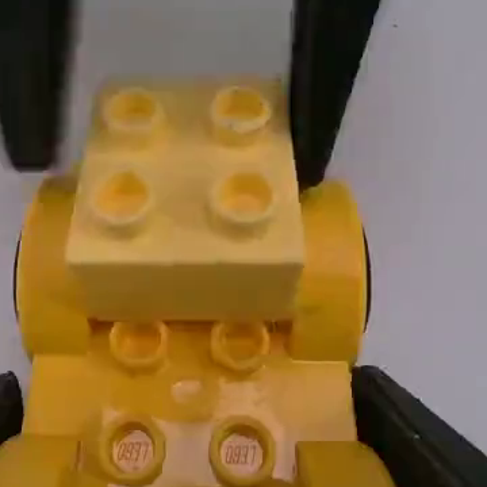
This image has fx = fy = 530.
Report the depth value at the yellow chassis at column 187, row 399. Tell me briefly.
I'd estimate 84 mm.
